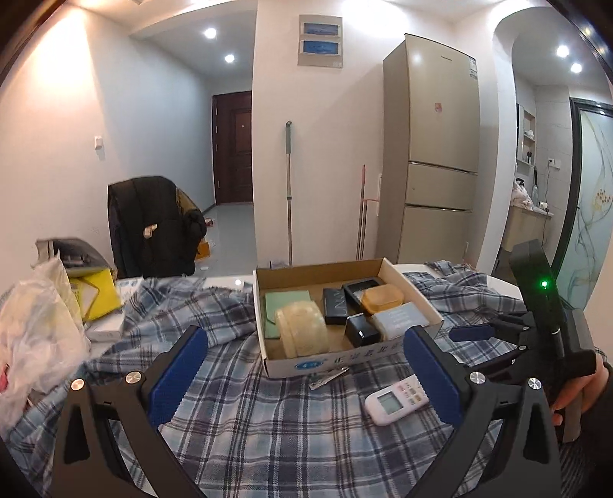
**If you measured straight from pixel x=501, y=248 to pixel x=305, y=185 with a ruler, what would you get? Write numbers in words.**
Six feet

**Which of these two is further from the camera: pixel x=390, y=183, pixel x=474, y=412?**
Pixel x=390, y=183

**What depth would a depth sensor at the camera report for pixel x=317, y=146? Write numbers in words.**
Five feet

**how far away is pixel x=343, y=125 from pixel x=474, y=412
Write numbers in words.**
Six feet

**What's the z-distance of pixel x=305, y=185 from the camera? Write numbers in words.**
Five feet

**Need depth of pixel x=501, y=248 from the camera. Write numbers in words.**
Five feet

